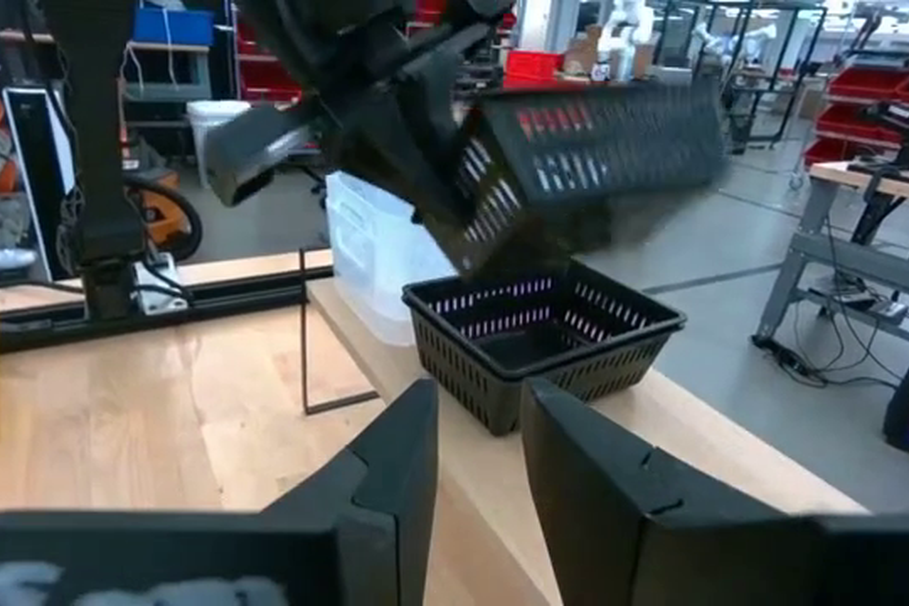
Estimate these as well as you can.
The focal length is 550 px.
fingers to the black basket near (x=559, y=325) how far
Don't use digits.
Thirty-three centimetres.

